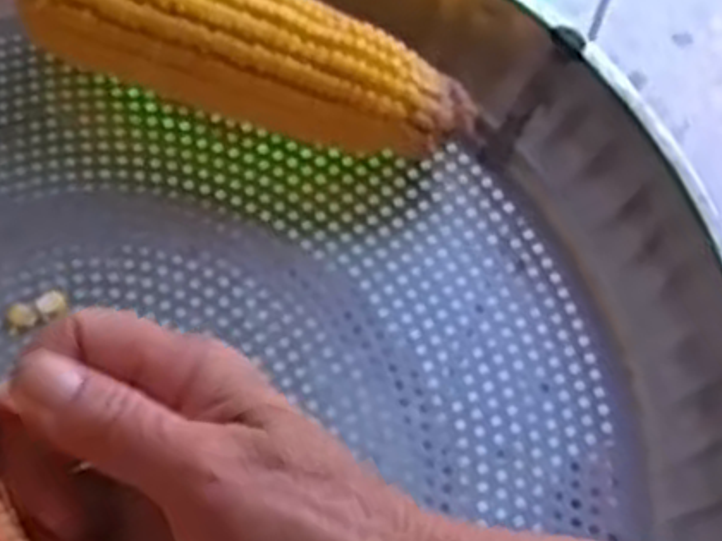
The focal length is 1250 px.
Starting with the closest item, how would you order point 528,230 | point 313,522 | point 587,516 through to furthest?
point 313,522 < point 587,516 < point 528,230

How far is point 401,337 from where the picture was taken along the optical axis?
0.525 meters

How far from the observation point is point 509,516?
0.493 metres

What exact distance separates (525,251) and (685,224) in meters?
0.072

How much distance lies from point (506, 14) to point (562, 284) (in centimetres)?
11.5

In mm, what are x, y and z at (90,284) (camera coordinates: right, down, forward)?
(-114, 6, 521)

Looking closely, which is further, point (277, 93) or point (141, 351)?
point (277, 93)

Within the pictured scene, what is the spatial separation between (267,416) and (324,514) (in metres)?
0.029

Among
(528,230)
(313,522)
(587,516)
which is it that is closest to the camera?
(313,522)

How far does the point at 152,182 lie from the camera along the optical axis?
545 mm

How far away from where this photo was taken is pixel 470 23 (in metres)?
0.548

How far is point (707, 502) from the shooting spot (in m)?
0.471

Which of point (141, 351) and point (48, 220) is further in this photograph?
point (48, 220)

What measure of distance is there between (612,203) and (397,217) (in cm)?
8.9

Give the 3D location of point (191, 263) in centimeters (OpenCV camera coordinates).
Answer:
(-7.2, -0.3, 52.8)

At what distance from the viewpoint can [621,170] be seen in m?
0.516

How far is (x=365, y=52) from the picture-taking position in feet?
1.689

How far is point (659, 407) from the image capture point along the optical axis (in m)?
0.501

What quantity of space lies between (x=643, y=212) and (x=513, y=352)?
0.250 feet

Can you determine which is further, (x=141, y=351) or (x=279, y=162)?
(x=279, y=162)

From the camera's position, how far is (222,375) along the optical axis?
0.335 meters

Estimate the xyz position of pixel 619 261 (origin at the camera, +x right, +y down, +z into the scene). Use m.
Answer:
(0.103, -0.003, 0.521)

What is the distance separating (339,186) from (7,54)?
0.571 feet
